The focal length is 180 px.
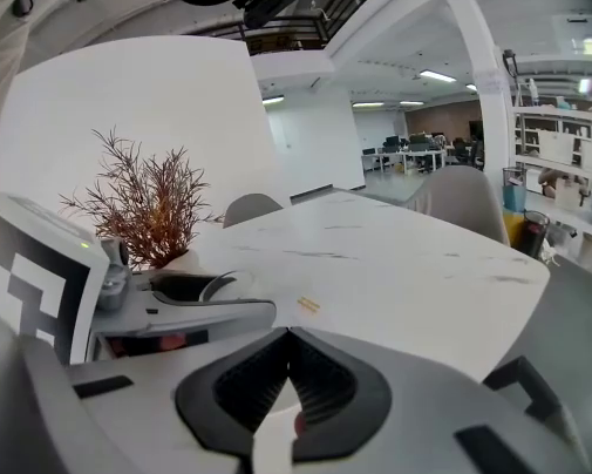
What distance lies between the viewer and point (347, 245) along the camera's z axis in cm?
33.5

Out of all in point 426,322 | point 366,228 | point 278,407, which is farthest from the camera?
point 366,228

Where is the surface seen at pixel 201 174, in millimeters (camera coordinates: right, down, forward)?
(-680, -459, 1148)

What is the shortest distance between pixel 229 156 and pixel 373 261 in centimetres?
128.3

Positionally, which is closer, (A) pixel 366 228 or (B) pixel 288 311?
(B) pixel 288 311

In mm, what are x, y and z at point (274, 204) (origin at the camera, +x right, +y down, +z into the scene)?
(-116, -179, 966)

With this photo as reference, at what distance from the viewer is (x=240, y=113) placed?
3.801 feet

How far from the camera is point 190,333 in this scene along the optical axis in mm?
101

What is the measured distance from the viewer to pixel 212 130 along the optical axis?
1.109 metres

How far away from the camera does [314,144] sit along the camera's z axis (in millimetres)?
3945

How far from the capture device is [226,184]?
124.2cm

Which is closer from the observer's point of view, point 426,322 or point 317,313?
point 426,322

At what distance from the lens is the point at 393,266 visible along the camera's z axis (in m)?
0.248

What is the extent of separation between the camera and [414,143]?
415.6 cm

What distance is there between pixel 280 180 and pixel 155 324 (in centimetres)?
142.5

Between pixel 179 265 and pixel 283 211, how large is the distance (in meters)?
0.449

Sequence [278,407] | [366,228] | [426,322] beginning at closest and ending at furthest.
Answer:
1. [278,407]
2. [426,322]
3. [366,228]

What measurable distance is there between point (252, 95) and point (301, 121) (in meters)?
3.025

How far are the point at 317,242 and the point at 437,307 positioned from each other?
25.3 centimetres

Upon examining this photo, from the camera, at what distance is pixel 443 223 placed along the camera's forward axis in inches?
12.19

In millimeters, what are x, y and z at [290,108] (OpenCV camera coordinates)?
(-107, -2924, 3556)

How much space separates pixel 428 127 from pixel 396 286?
6479 millimetres

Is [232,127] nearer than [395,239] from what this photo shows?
No
